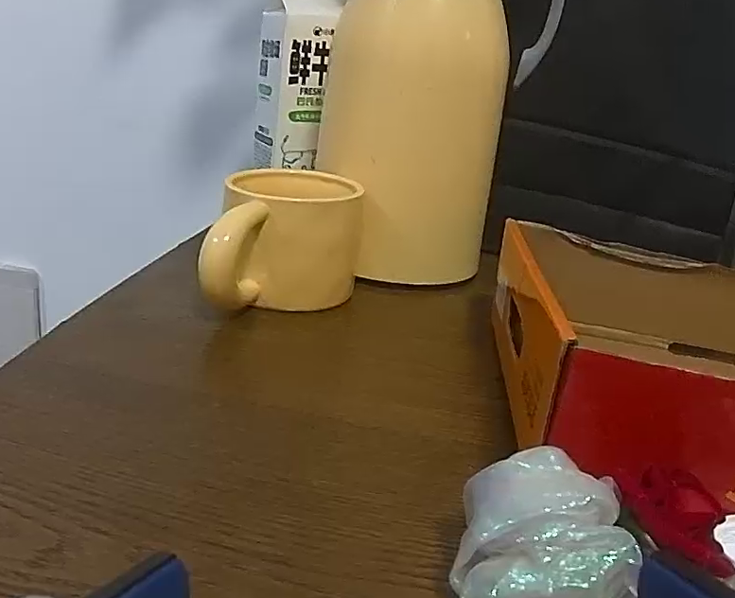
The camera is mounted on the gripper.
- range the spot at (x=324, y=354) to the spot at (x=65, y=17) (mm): 665
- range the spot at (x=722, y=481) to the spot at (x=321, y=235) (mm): 287
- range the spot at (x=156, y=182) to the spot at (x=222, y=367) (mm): 527
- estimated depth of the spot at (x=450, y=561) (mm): 254
